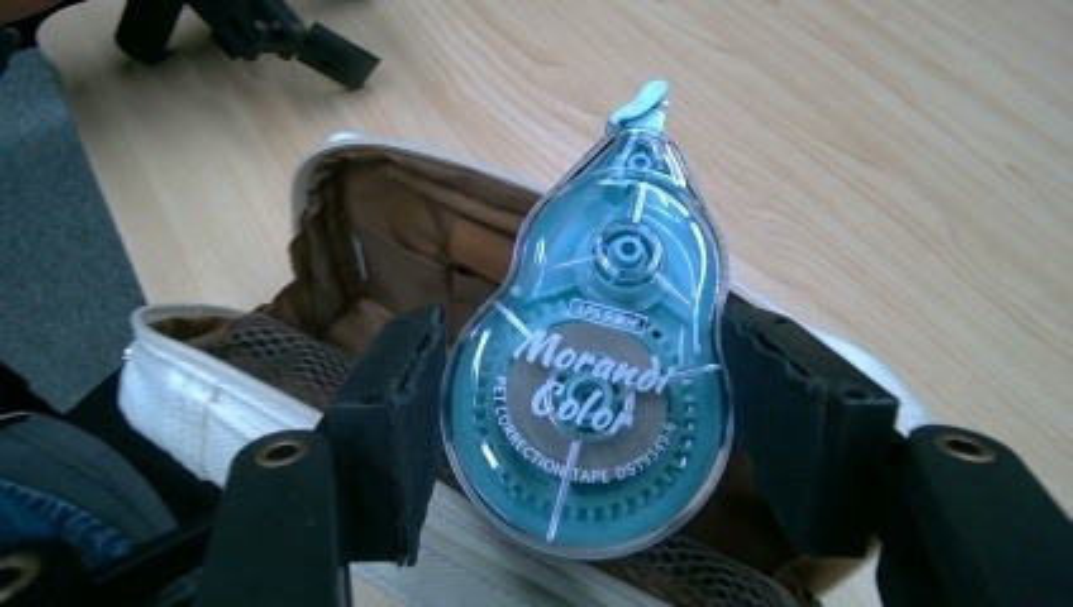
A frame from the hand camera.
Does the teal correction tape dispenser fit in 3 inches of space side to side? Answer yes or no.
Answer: Yes.
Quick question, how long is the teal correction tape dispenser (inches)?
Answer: 2.5 inches or so.
